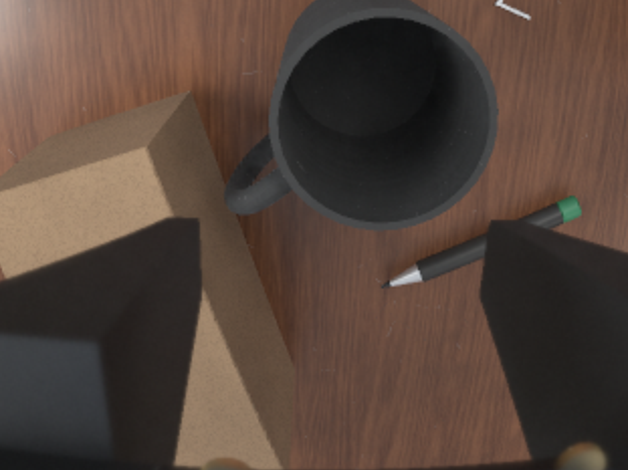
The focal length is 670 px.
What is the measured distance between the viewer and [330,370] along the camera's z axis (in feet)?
1.275

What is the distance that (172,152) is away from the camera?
264mm

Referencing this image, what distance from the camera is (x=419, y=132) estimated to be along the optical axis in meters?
0.296

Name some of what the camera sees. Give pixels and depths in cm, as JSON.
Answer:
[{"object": "marker", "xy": [475, 245], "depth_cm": 34.2}, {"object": "mug", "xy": [372, 115], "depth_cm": 31.9}, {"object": "box", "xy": [128, 194], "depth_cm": 24.2}]

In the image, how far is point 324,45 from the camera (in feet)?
0.998

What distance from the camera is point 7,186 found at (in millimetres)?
248
